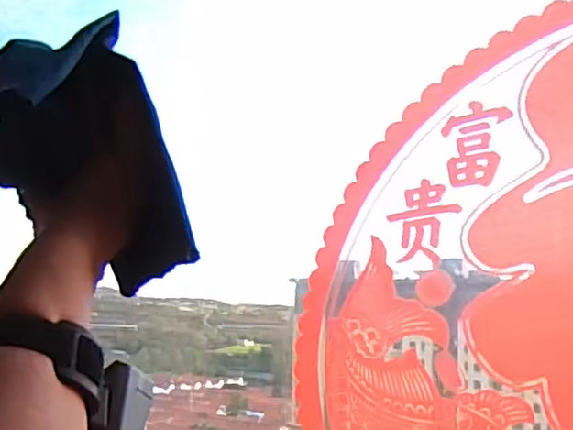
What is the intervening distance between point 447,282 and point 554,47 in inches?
4.27

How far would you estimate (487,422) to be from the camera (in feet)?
0.955

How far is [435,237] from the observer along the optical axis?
0.313 metres

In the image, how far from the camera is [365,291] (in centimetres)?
32.6

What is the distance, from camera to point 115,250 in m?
0.398

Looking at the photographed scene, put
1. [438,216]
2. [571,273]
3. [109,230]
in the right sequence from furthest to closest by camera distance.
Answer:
[109,230], [438,216], [571,273]

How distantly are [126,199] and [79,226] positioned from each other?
41 millimetres

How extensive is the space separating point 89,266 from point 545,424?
22.7 centimetres

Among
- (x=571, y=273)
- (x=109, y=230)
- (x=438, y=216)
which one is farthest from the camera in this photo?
(x=109, y=230)

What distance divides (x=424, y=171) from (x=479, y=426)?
0.385 ft

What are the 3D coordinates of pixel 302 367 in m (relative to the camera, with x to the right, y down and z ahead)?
(0.007, 0.078, 0.337)

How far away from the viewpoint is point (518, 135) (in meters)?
0.303

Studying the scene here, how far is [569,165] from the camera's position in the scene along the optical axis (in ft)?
0.947

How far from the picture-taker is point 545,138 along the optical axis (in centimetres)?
29.6

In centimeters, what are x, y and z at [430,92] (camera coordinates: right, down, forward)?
(6.6, -5.7, 32.9)

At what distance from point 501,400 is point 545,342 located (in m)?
0.031

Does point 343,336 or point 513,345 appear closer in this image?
point 513,345

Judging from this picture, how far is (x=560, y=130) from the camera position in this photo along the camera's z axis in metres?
0.294

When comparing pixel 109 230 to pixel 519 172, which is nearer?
pixel 519 172

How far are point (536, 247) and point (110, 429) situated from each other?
0.215m

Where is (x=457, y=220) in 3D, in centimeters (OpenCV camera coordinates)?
(7.6, 0.3, 31.0)

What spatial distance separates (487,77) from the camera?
31.4 cm
